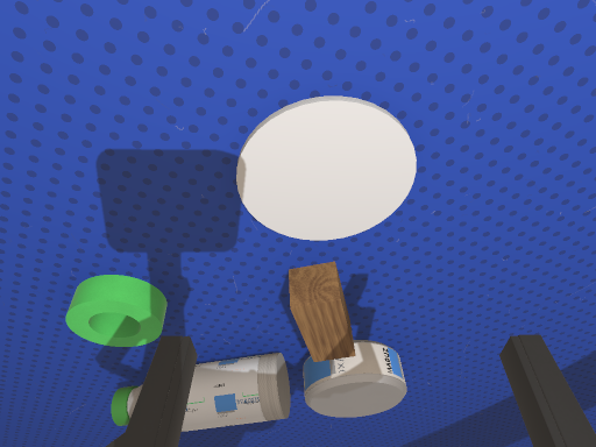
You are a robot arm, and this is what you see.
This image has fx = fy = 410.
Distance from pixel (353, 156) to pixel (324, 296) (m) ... 0.090
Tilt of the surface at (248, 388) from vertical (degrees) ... 21
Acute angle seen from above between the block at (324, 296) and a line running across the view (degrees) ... 77
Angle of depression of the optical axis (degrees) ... 44
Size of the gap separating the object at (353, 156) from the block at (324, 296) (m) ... 0.026
